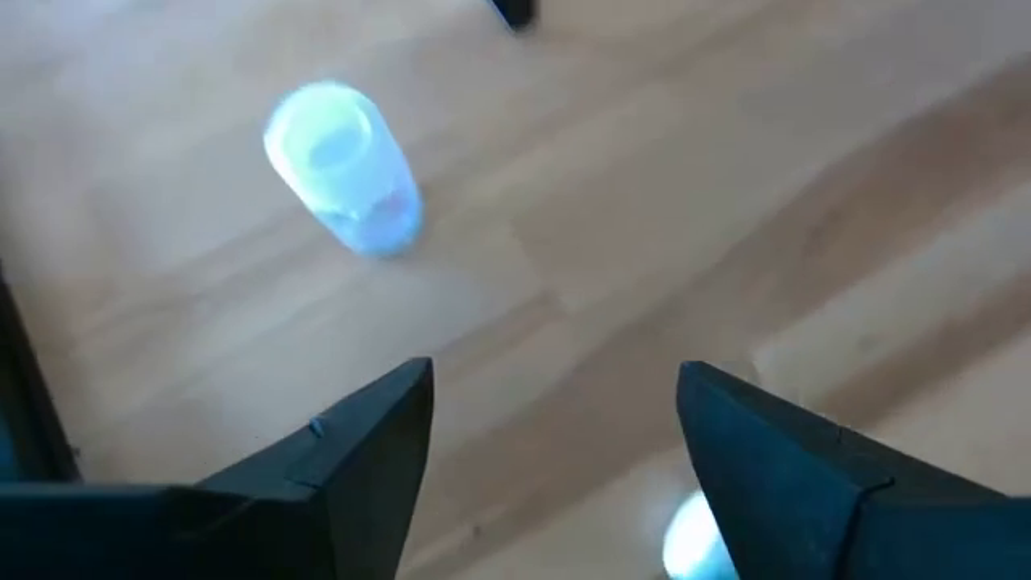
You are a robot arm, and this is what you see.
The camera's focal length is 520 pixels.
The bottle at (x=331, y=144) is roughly 3 cm across.
